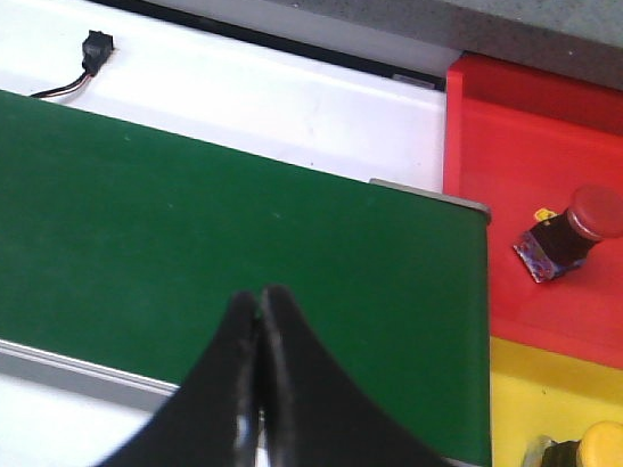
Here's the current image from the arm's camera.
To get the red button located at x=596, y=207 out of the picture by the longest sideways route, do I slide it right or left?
left
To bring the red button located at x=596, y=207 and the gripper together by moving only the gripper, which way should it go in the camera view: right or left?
right
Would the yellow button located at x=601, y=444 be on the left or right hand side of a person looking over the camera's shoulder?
right
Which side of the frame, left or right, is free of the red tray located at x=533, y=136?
left
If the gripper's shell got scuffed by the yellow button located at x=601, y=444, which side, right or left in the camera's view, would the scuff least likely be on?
left
